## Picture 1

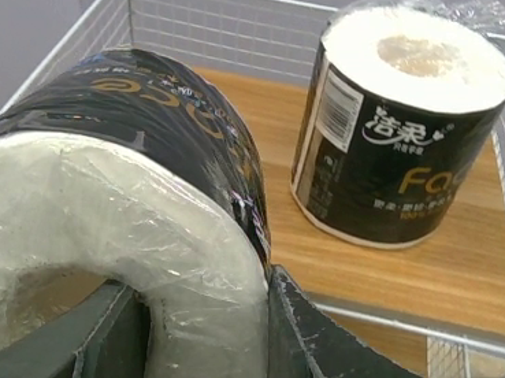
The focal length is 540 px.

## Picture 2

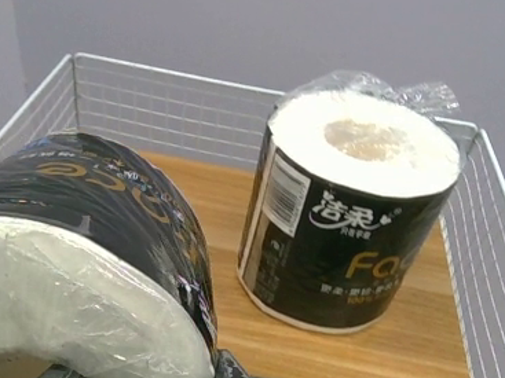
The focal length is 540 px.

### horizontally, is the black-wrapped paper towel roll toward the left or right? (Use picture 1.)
right

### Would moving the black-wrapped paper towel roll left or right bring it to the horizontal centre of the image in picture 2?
left

